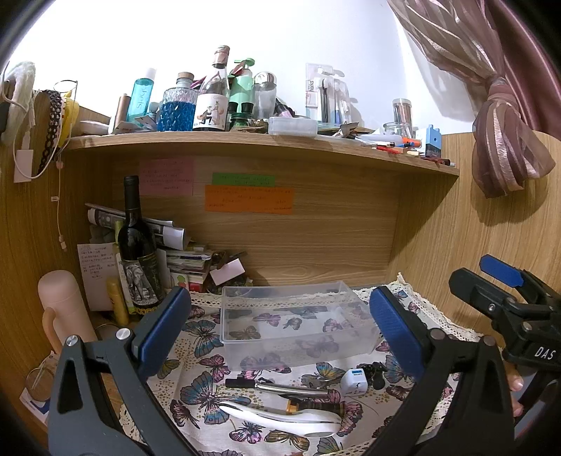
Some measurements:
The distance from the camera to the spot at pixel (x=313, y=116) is 44 cm.
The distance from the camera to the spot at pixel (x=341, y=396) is 23 cm.
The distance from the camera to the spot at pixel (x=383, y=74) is 49 cm.
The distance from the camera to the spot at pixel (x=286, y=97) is 47 cm.
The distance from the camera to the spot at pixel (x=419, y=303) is 44 cm.
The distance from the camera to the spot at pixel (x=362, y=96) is 50 cm.
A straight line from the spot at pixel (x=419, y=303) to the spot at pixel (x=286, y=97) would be 62 cm long.
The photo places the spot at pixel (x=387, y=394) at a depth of 22 cm.
